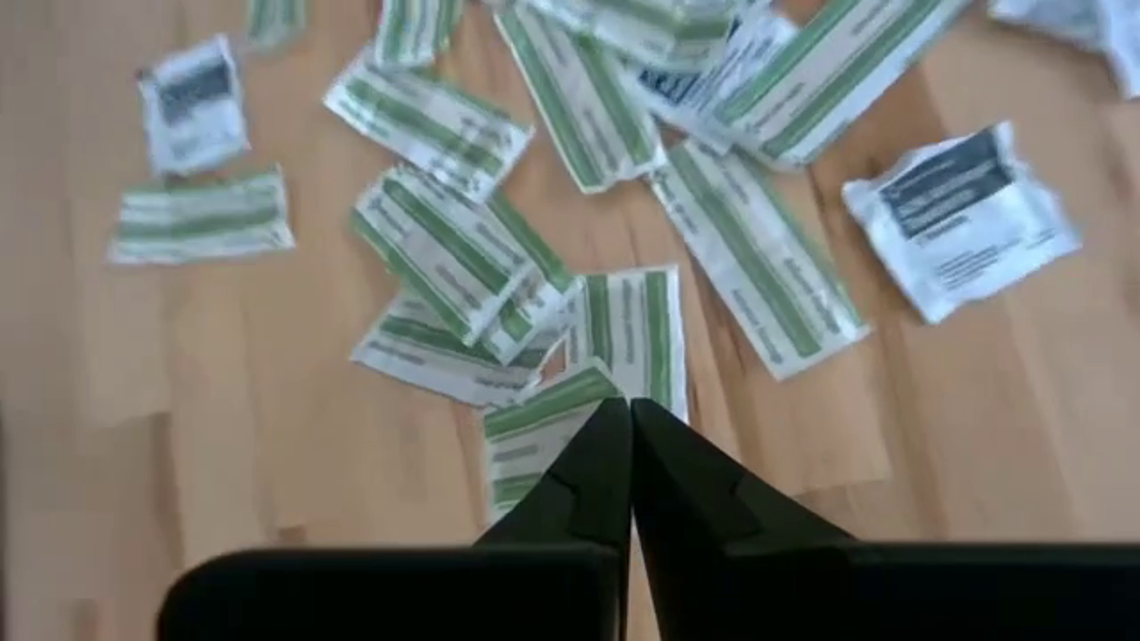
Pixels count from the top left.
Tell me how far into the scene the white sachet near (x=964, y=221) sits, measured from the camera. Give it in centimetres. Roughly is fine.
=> From the viewpoint of this photo, the white sachet near (x=964, y=221) is 18 centimetres away.
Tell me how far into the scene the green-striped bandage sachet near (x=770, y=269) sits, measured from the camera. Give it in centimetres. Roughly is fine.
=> From the viewpoint of this photo, the green-striped bandage sachet near (x=770, y=269) is 19 centimetres away.
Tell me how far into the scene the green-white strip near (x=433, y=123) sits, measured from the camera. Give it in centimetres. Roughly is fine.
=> From the viewpoint of this photo, the green-white strip near (x=433, y=123) is 22 centimetres away.
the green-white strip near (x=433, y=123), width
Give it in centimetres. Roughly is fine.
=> A grasp on the green-white strip near (x=433, y=123) requires a jaw opening of about 3 centimetres.
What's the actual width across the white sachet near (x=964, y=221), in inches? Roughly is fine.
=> To grasp the white sachet near (x=964, y=221), the gripper must open about 2 inches.
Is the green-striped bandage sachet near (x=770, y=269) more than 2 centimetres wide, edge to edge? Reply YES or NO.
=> YES
